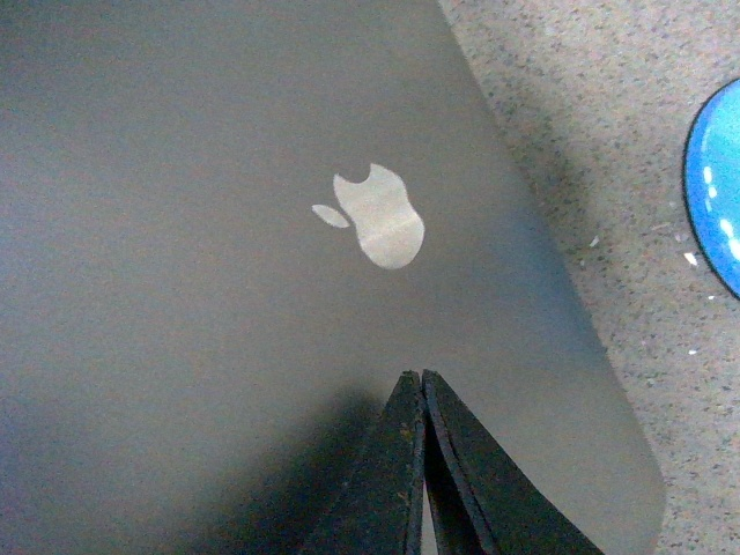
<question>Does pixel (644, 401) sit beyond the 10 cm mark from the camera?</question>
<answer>yes</answer>
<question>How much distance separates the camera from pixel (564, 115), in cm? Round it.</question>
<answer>Approximately 23 cm.</answer>
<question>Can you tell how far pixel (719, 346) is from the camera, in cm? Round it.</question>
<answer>Roughly 23 cm.</answer>
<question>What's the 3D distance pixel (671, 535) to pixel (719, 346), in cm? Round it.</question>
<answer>It comes to 9 cm.</answer>
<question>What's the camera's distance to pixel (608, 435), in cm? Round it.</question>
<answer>Somewhere near 20 cm.</answer>
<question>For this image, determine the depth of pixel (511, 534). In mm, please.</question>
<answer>Roughly 58 mm from the viewpoint.</answer>
